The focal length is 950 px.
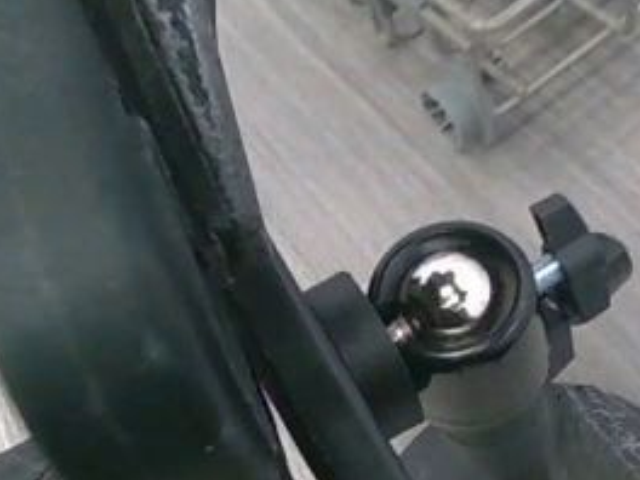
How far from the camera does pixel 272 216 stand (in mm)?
391

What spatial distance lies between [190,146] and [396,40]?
34.0 centimetres

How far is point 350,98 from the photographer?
16.20 inches

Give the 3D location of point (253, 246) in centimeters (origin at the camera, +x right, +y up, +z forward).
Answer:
(-0.7, -0.1, 10.0)

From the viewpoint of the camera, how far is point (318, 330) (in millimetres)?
112

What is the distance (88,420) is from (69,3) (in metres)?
0.030

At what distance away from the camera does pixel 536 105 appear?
1.253ft

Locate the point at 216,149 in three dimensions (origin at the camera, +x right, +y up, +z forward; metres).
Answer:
(-0.010, 0.009, 0.091)

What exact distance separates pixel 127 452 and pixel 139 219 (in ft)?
0.048

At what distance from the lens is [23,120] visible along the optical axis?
0.063 m

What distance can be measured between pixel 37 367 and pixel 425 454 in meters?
0.260

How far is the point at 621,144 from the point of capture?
1.183ft

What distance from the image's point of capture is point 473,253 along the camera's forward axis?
0.490ft

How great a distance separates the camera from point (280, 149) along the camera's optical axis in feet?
1.335

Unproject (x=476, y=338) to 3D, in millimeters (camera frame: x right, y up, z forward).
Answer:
(24, -15, 141)

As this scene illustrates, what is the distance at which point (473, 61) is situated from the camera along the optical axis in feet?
1.075

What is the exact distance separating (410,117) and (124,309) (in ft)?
1.141
